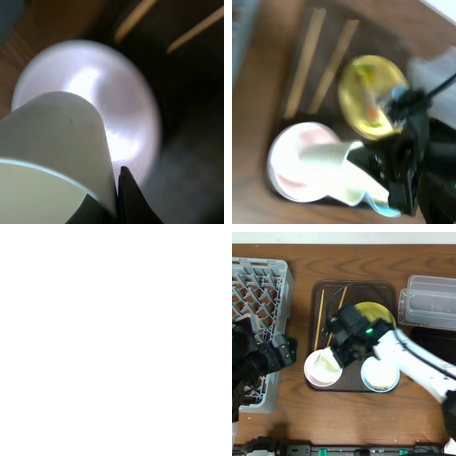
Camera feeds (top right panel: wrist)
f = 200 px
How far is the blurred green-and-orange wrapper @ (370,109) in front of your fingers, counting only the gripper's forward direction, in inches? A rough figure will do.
13in
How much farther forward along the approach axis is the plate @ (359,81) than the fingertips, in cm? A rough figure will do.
34cm
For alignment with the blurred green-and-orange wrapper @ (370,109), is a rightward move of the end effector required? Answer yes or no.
Yes
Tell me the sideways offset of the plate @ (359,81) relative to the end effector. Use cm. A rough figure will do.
8cm right
